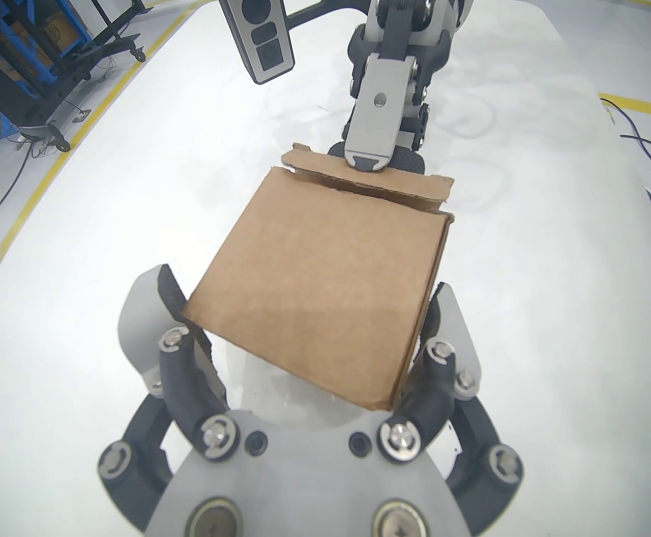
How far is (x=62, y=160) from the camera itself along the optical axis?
1.351 m

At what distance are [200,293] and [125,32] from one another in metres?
3.598

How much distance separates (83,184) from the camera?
248 millimetres

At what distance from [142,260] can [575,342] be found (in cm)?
31.6

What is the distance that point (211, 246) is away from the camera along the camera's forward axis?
19.7 centimetres

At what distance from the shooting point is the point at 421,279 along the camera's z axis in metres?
0.087

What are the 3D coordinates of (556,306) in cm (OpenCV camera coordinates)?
(16.1, 2.2, 15.0)

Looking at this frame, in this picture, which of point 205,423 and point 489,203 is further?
point 489,203

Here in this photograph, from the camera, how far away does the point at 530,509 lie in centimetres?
10.9

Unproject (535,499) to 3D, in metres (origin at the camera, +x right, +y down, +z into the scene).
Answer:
(0.118, 0.119, 0.111)

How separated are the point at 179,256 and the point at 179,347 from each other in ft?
0.451

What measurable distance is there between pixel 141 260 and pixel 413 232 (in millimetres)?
209

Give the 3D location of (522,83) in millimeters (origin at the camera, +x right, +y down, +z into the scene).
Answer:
(231, -208, 242)

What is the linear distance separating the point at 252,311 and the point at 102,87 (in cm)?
261.1

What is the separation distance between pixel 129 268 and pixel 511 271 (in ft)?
0.953

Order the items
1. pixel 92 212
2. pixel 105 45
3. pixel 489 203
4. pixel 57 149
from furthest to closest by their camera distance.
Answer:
1. pixel 105 45
2. pixel 57 149
3. pixel 92 212
4. pixel 489 203

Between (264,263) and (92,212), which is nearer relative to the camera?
(264,263)

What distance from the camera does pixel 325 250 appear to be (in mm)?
95

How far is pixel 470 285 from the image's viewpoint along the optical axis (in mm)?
162

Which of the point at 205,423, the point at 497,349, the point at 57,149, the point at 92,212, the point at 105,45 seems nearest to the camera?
the point at 205,423

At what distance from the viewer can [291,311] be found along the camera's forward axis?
0.088 meters

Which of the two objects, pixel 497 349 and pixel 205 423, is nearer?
pixel 205 423

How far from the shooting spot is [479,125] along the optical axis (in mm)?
221
